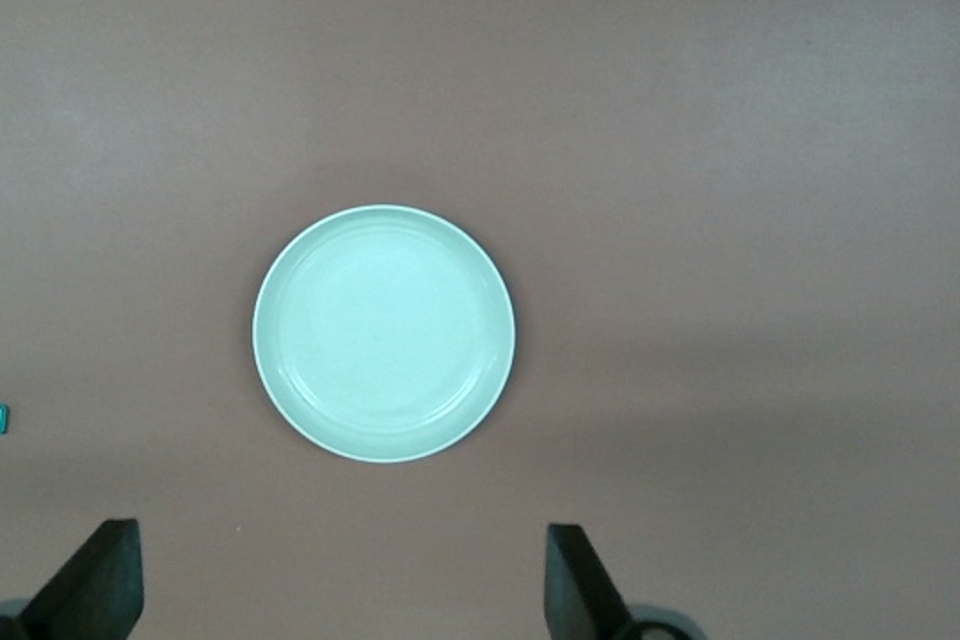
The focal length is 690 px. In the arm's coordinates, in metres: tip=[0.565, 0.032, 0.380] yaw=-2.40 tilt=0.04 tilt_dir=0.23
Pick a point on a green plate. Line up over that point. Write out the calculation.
Green plate: at (384, 335)
Where the gripper would land: (395, 319)
Gap right in the image ≈ -0.009 m
Gap up in the image ≈ -0.012 m
Image right, in the arm's axes = (cos(yaw), sin(yaw)) = (cos(-2.40), sin(-2.40)) = (-0.737, -0.675)
Image up, in the arm's axes = (-sin(yaw), cos(yaw)) = (0.675, -0.737)
Move = gap right × image right + gap up × image up = -0.009 × (-0.737, -0.675) + (-0.012) × (0.675, -0.737) = (-0.001, 0.015) m
New position = tip + move = (0.565, 0.032) + (-0.001, 0.015) = (0.564, 0.047) m
Distance to move = √((-0.001)² + 0.015²) = 0.015 m
Lined up before the move (within 0.02 m)? 0.015 < 0.02, so yes
